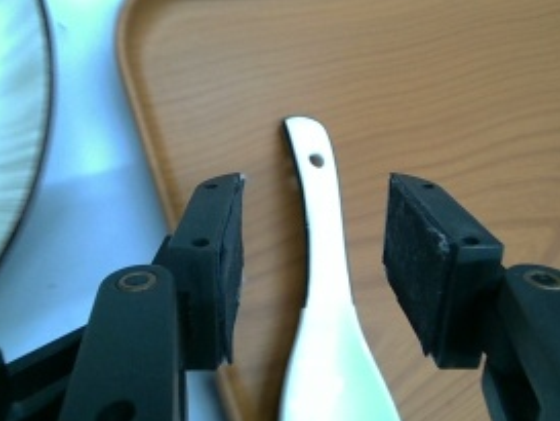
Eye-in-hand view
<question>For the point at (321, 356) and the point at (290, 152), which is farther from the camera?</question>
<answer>point at (290, 152)</answer>
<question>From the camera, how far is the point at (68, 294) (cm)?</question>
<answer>12.5</answer>
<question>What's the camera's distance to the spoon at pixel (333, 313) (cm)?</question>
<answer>14.1</answer>
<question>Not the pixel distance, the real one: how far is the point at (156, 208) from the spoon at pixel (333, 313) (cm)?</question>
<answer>6.5</answer>
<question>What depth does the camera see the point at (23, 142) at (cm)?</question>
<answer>10.4</answer>
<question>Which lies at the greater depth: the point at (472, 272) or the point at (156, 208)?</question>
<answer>point at (156, 208)</answer>
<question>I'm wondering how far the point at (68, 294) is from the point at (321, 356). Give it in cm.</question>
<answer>7.5</answer>
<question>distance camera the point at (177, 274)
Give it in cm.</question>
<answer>8.0</answer>
